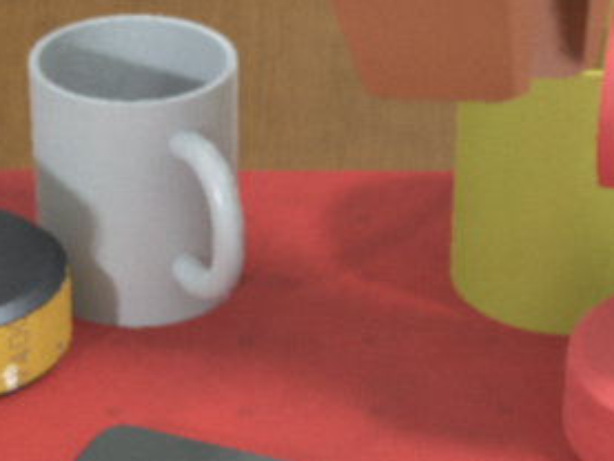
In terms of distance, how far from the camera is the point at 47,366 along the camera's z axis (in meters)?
0.846

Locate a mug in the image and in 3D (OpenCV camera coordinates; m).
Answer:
[138, 165], at (-0.057, -0.022, 0.848)

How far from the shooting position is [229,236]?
830 millimetres

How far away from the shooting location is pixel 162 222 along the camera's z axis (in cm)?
86.1

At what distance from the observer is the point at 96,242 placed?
86.5 cm
